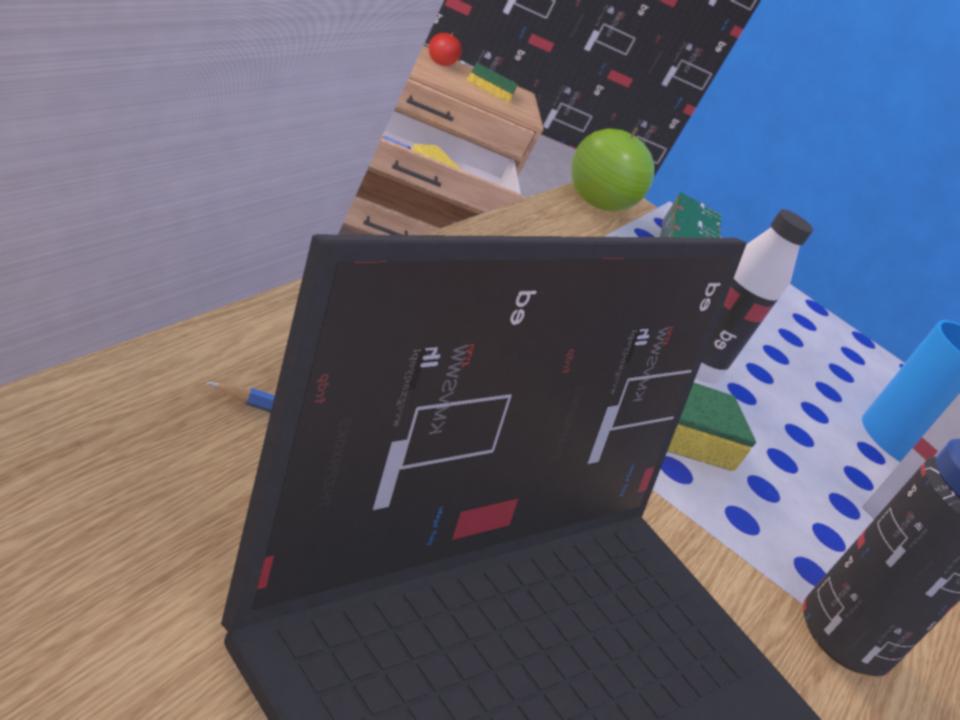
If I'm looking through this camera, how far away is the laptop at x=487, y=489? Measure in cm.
About 59.1cm.
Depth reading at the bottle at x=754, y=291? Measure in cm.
About 89.0cm.
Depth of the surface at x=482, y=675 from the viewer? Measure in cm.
About 55.3cm.
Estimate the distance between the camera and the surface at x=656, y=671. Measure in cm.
About 61.1cm.
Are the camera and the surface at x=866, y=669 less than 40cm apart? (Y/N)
N.
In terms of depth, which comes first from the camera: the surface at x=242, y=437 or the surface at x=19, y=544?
The surface at x=19, y=544.
